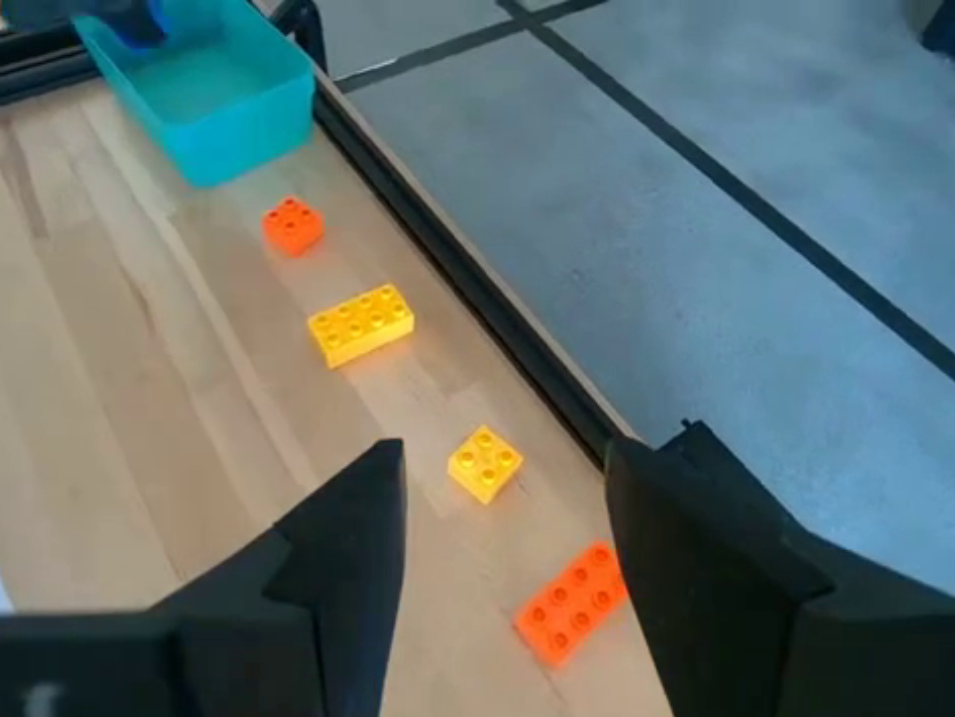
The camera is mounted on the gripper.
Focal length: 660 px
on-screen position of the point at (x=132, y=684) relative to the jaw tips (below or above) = below
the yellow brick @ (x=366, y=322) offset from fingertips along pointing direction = 328 mm
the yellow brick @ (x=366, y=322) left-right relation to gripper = left
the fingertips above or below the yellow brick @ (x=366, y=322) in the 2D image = below
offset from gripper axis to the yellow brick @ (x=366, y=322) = left 71 mm, down 74 mm
